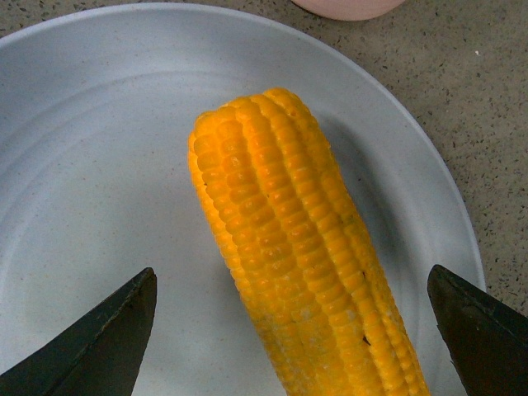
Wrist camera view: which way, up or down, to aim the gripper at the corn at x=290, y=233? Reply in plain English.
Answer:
To point right at the corn at x=290, y=233, the image-frame shift for the gripper is up.
